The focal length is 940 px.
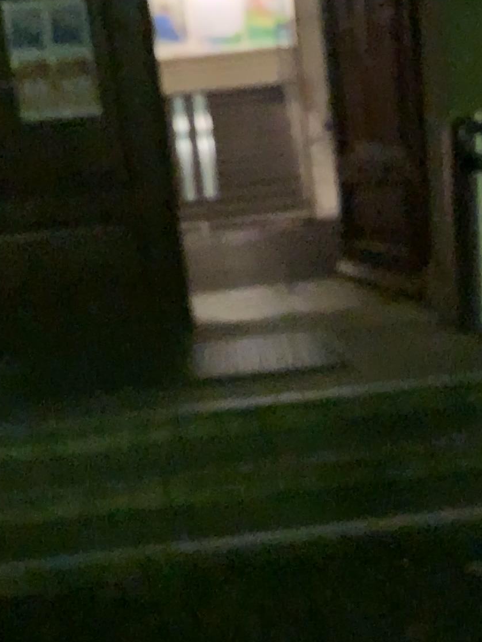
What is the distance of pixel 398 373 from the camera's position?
423 cm

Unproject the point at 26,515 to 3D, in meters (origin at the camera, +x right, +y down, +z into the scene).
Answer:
(-0.82, 0.75, 3.63)

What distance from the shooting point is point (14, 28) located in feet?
16.7

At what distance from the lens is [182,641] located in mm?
2917

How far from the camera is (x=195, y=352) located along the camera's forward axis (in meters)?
4.76

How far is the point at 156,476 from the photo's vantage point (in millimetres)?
3693

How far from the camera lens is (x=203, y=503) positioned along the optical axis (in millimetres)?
3589

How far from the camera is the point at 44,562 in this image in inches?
135

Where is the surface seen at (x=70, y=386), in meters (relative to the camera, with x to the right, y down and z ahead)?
(-0.83, 0.32, 4.58)

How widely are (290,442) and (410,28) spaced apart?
2419 mm

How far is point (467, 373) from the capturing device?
4144 millimetres

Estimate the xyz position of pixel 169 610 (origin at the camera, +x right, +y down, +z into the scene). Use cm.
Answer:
(-24, 96, 310)

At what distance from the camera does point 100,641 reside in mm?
2969
